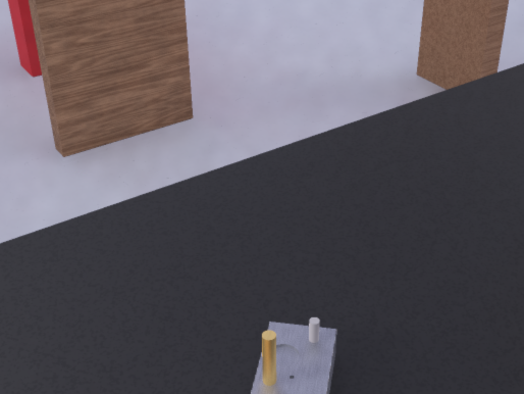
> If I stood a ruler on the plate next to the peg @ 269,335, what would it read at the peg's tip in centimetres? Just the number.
5.6
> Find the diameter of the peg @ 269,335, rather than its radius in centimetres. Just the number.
1.3
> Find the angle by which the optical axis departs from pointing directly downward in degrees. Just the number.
57
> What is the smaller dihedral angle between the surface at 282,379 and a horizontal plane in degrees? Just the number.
0
